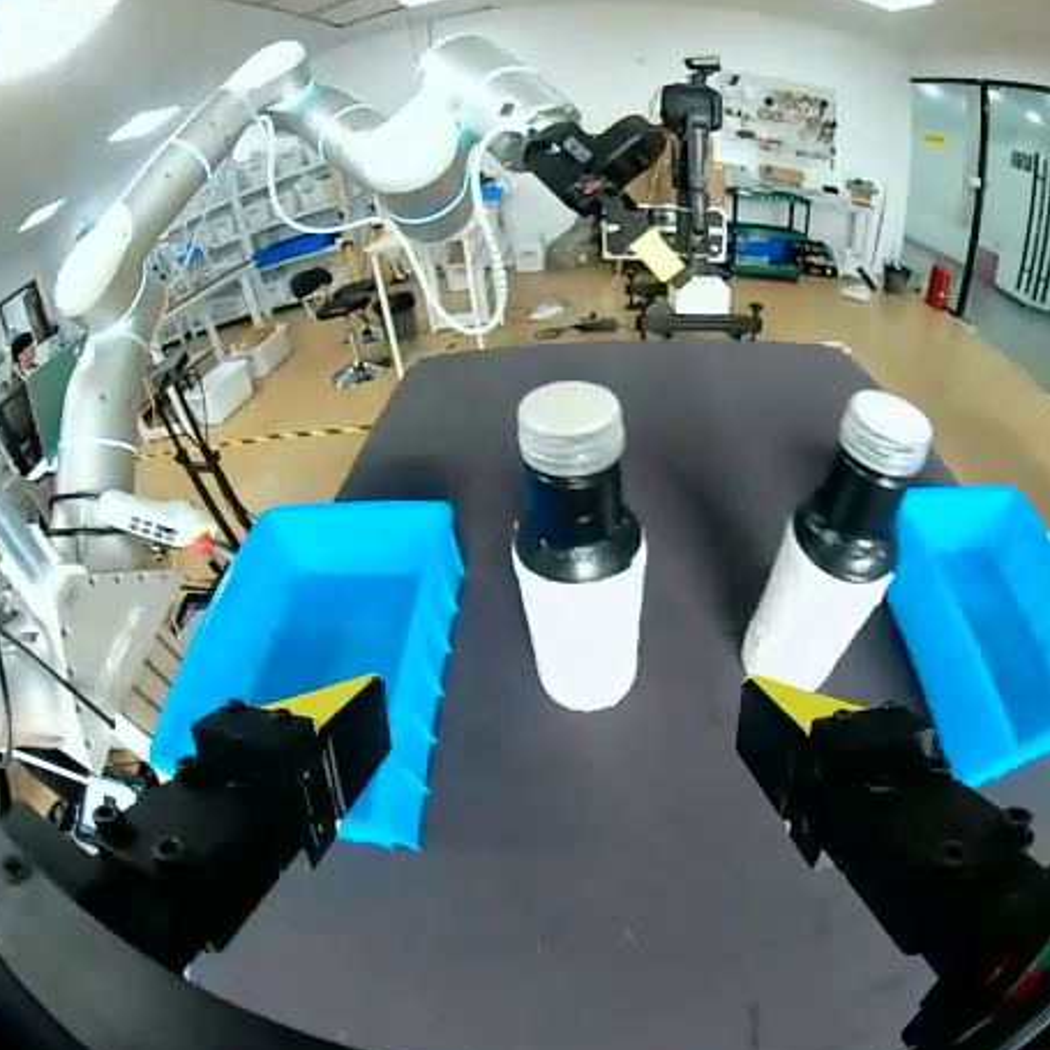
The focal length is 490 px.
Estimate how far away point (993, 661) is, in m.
0.275
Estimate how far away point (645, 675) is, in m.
0.310
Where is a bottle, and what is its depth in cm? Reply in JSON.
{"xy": [838, 552], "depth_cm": 20.8}
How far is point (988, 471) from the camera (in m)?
1.612
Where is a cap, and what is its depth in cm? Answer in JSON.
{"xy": [573, 437], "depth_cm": 17.0}
